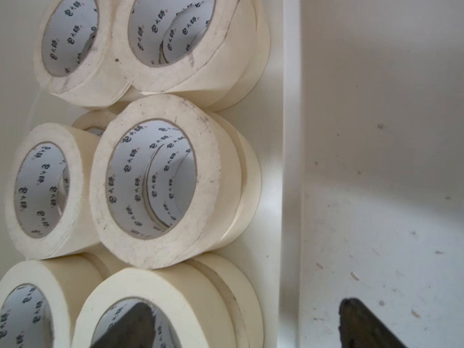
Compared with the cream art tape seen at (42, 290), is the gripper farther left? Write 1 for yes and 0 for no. 0
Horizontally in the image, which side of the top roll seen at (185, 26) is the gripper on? right
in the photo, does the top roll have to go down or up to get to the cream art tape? down
